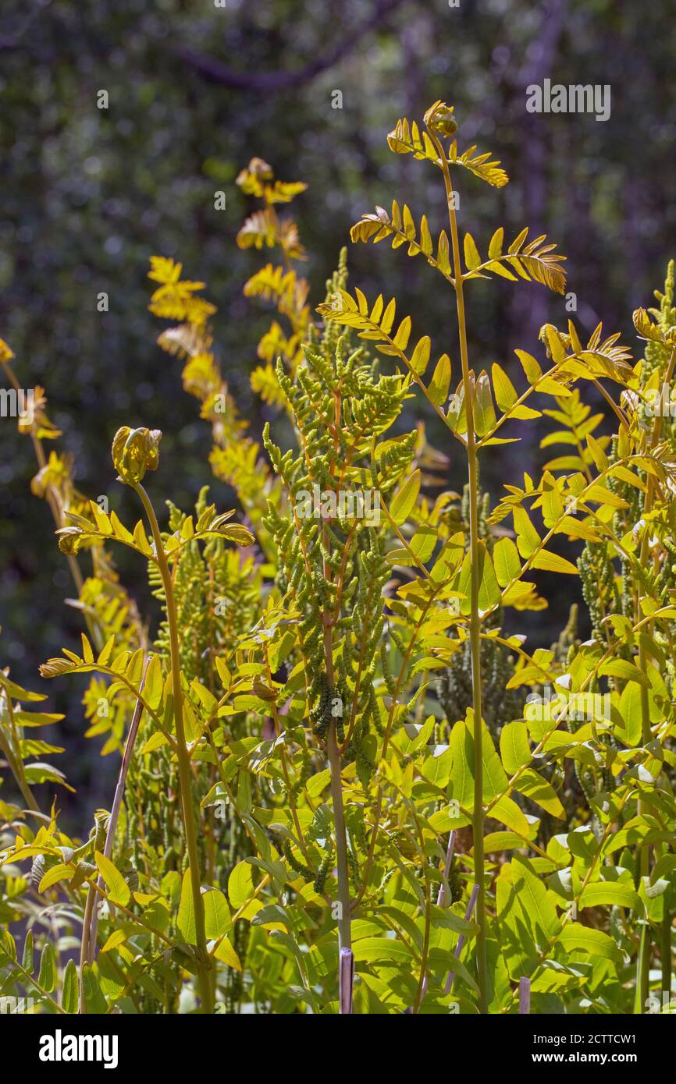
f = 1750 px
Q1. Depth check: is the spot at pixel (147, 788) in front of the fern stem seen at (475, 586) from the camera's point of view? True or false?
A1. false

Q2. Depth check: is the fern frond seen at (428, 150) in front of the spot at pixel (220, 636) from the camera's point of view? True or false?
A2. true

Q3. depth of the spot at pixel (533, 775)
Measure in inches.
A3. about 67.9 inches

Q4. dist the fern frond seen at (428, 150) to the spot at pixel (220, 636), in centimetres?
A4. about 72.4 centimetres

